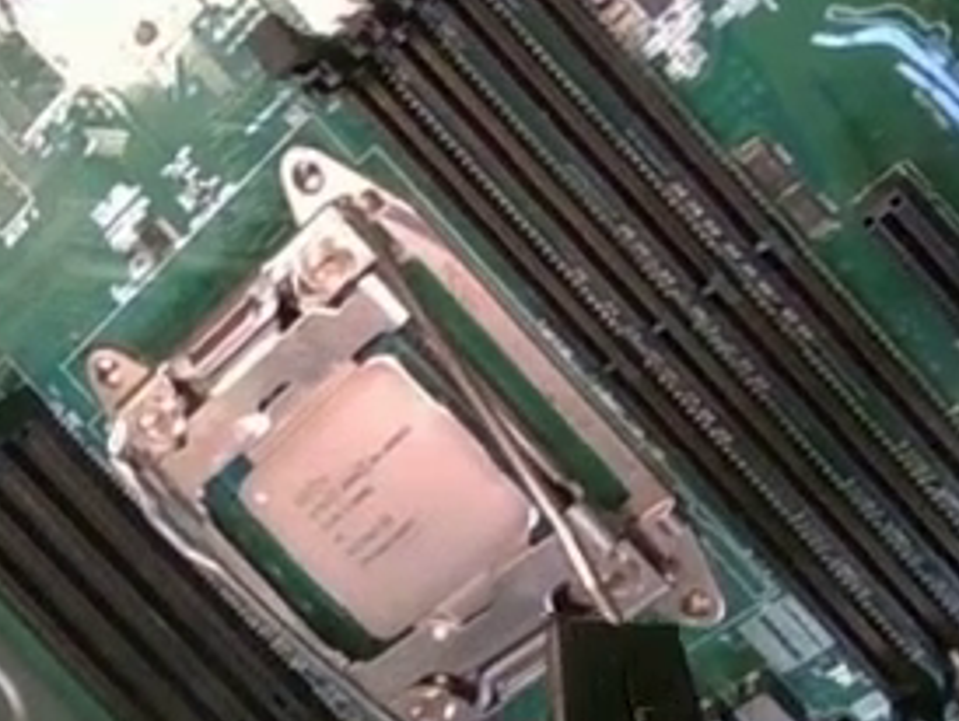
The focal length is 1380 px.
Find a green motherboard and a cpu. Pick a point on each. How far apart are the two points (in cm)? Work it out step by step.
Green motherboard: pixel (862, 29), depth ~ 17.8 cm
Cpu: pixel (379, 498), depth ~ 23.1 cm
Difference in the image plane ~ 9.6 cm
Depth difference = 23.1 - 17.8 = 5.3 cm
Straight-line distance = sqrt(difference in the image plane**2 + depth difference**2) = sqrt(9.6**2 + 5.3**2) = 11.0 cm
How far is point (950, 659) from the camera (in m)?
0.216
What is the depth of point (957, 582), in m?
0.211
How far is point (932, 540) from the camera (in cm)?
21.1
